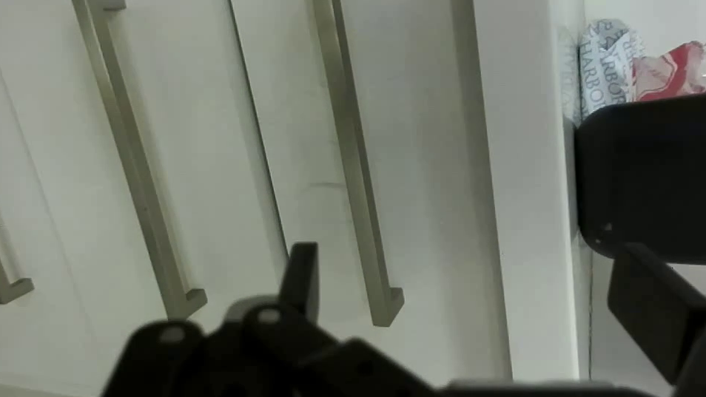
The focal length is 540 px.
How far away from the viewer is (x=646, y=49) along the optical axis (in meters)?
0.75

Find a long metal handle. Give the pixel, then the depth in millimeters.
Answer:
(350, 126), 326 millimeters

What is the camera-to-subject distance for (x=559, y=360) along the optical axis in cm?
32.0

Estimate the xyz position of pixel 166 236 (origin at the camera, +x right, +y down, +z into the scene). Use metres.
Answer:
(-0.140, 0.029, 0.412)

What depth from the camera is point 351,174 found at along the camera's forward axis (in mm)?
336

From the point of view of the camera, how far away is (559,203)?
11.45 inches

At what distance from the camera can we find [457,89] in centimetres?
31.4

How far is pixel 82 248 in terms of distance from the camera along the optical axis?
0.50m

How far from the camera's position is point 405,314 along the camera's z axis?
0.39m

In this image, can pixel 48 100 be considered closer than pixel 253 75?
No

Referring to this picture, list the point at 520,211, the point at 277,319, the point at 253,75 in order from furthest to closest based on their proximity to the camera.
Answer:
the point at 253,75
the point at 520,211
the point at 277,319

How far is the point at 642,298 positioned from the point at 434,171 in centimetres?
20.4

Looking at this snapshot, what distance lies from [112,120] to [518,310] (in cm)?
30.0

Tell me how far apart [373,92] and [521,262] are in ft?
0.44

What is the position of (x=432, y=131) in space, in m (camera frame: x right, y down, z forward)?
(0.048, -0.041, 0.329)

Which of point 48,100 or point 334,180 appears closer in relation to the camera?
point 334,180

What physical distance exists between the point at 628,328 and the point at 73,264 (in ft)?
1.63

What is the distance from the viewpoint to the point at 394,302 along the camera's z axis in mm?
369
